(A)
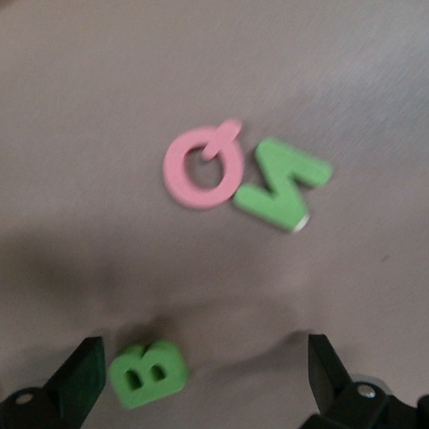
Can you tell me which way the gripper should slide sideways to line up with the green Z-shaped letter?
right
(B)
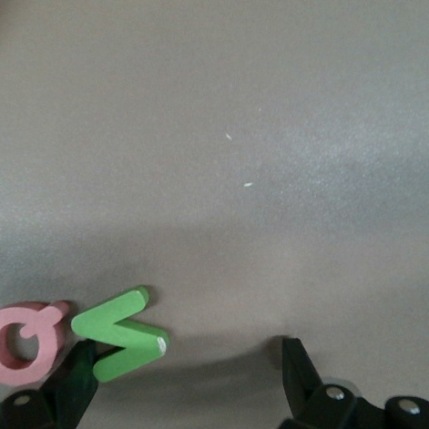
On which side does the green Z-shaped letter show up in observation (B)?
left
